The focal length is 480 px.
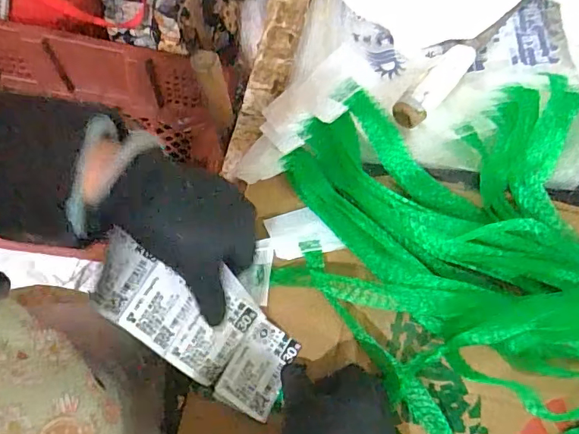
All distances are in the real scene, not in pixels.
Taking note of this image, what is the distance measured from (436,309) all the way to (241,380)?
142mm

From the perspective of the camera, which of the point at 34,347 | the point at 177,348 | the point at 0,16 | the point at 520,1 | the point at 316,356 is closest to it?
the point at 34,347

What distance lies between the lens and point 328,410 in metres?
0.339

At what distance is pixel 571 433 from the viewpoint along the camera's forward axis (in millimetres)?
317

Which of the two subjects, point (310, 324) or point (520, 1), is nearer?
point (310, 324)

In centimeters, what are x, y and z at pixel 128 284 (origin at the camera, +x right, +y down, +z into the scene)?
(-10.0, 4.2, 30.0)

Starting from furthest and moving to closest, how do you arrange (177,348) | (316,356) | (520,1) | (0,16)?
(0,16) > (520,1) > (316,356) > (177,348)

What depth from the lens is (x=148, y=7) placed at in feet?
2.457

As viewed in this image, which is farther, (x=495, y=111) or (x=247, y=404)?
(x=495, y=111)

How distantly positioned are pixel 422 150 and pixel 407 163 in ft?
0.072

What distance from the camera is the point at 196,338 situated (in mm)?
325

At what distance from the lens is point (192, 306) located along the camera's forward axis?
0.324 m

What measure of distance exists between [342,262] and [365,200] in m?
0.053

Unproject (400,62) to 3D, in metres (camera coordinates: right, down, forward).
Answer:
(0.094, -0.131, 0.409)

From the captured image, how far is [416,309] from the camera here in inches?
12.87

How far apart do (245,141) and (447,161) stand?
167mm

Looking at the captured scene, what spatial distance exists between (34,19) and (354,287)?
2.196 ft

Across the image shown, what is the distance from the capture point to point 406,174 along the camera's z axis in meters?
0.371

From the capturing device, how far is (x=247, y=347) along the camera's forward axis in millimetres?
339

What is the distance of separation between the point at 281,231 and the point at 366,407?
0.455ft

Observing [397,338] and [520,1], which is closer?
[397,338]

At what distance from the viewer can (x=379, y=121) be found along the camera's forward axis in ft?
1.200

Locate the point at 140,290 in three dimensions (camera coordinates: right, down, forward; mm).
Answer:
(-93, 46, 300)
